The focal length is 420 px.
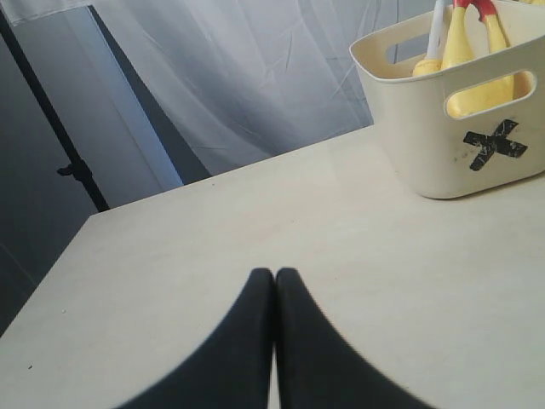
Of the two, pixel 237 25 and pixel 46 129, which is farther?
pixel 46 129

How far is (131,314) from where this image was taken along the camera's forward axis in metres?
0.47

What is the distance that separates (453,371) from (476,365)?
0.051 feet

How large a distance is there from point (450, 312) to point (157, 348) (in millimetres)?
268

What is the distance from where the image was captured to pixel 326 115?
85.7 centimetres

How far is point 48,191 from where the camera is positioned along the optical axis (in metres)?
1.08

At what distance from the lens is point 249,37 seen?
78.1 centimetres

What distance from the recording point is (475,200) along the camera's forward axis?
43.2 centimetres

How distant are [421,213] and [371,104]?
0.16 meters

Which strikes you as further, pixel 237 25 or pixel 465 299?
pixel 237 25

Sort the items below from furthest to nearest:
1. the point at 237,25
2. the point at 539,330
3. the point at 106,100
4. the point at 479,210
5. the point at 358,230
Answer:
the point at 106,100, the point at 237,25, the point at 358,230, the point at 479,210, the point at 539,330

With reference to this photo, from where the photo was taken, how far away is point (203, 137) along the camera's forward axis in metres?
0.99

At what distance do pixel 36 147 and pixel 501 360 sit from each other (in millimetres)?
1039

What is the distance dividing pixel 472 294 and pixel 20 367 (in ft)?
1.50

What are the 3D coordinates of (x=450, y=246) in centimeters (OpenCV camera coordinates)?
(16.5, 5.6, 38.9)

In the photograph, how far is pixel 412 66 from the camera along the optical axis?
0.60m

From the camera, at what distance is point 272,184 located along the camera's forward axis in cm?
62.3

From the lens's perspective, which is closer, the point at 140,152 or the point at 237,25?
the point at 237,25

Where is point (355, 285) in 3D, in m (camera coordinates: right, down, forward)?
(0.077, 0.093, 0.388)

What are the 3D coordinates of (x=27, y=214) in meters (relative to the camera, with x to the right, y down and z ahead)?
(-0.655, 0.077, 1.138)

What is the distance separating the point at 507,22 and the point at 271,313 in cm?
52.4

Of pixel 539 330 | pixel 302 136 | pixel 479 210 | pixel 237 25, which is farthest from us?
pixel 302 136

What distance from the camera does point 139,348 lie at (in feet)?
1.36
